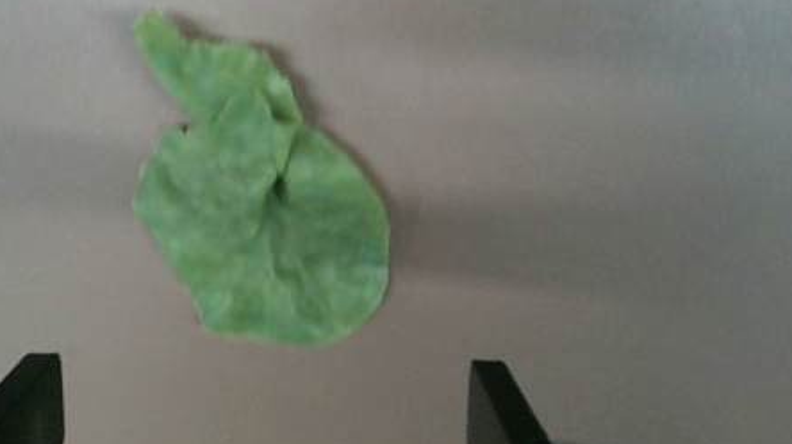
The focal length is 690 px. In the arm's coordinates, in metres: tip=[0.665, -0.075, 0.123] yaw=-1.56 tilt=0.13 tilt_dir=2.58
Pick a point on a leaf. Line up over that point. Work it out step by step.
Leaf: pixel (259, 213)
Where the gripper would land: (305, 226)
Offset right in the image ≈ -0.019 m
Offset up in the image ≈ 0.005 m
Image right, in the arm's axes = (cos(yaw), sin(yaw)) = (cos(-1.56), sin(-1.56)) = (0.011, -1.000)
Image up, in the arm's axes = (-sin(yaw), cos(yaw)) = (1.000, 0.011)
Move = offset right × image right + offset up × image up = -0.019 × (0.011, -1.000) + 0.005 × (1.000, 0.011) = (0.005, 0.019) m
Target = tip + move = (0.665, -0.075) + (0.005, 0.019) = (0.670, -0.056) m
Length of the move = √(0.005² + 0.019²) = 0.01965 m
Lined up to begin with (within 0.02 m)? 0.01965 < 0.02, so yes
